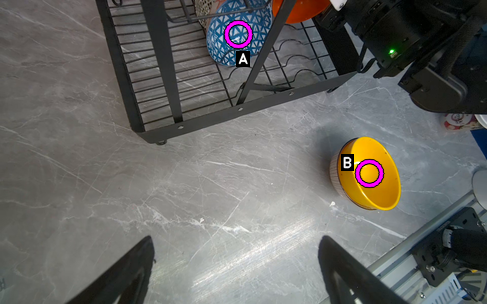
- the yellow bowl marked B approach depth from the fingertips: 198 millimetres
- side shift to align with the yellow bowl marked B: right: 240 millimetres
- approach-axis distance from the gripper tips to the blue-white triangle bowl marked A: 329 millimetres
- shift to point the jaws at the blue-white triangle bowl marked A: left: 1 millimetre, up: 126 millimetres
